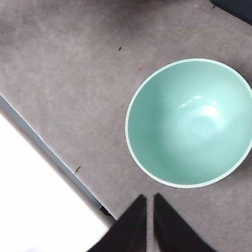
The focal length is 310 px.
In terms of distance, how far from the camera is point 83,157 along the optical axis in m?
0.37

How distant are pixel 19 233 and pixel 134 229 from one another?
1.066ft

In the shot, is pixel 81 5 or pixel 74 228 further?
pixel 81 5

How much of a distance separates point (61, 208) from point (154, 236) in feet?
0.88

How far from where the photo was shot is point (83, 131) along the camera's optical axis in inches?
14.86

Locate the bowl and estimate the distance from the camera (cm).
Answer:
(192, 122), 32.0 cm

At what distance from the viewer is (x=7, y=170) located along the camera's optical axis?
1.337 feet

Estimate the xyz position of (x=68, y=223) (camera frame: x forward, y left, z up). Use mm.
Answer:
(352, 65, -110)

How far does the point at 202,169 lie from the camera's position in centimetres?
28.8

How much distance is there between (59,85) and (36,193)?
141 millimetres

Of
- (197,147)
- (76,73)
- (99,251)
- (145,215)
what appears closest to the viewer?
(99,251)

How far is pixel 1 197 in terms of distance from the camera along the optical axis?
1.308 feet

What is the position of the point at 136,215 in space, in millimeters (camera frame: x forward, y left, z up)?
(101, -3, -29)

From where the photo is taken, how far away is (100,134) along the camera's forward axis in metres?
0.37

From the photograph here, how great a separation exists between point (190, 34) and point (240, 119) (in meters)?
0.13

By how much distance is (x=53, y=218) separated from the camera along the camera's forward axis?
361 mm

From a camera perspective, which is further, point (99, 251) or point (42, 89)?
point (42, 89)

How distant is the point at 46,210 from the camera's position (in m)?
0.37
